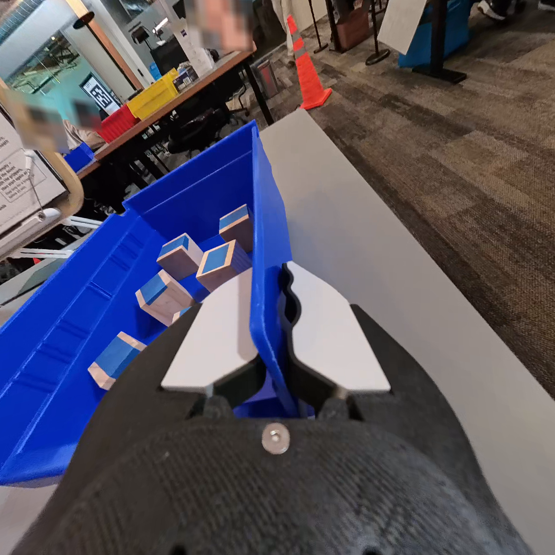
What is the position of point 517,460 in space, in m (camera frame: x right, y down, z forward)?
(0.123, 0.094, 0.120)

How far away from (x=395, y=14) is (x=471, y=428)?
267.7 centimetres

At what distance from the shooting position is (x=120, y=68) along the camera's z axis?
482.6cm

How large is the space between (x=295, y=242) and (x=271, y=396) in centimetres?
20.8

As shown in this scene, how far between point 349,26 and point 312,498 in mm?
4470

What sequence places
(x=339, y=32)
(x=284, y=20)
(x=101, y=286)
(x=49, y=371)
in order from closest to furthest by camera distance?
(x=49, y=371) → (x=101, y=286) → (x=339, y=32) → (x=284, y=20)

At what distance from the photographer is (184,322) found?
0.281ft

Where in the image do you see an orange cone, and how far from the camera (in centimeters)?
[309,78], 233.5 centimeters

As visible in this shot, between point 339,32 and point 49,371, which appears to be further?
point 339,32

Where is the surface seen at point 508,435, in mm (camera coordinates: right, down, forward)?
(125, 85, 126)

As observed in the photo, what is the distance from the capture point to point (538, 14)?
5.356ft

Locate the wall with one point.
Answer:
(270, 231)

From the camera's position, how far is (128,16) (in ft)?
16.115

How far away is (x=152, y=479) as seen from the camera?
0.044 metres

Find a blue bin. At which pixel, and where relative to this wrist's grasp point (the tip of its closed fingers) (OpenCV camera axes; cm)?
(264,210), offset (-0.7, -3.3, -0.6)

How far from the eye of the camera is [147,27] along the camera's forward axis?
4640mm

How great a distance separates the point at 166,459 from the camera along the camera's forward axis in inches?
1.85

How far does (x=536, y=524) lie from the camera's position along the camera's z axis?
0.350 ft

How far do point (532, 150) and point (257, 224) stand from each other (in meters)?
1.559

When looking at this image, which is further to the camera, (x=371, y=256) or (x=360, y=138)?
(x=360, y=138)
